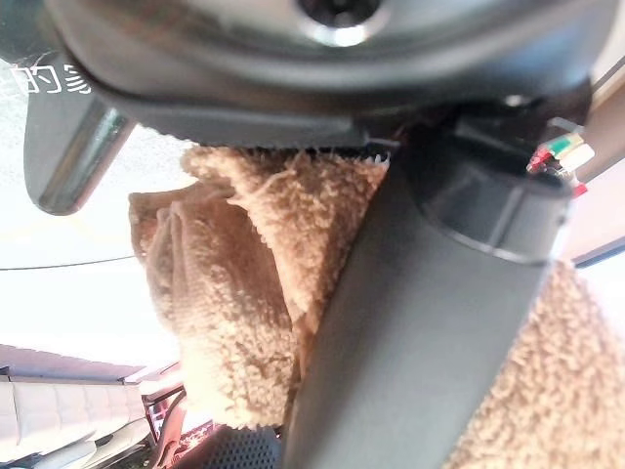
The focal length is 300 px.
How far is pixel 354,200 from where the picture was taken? 7 centimetres.
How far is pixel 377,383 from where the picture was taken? 6 centimetres.
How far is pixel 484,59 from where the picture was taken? 5 centimetres.
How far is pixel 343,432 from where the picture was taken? 7 centimetres.
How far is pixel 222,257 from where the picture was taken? 8 centimetres.
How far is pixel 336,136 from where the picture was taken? 6 centimetres.
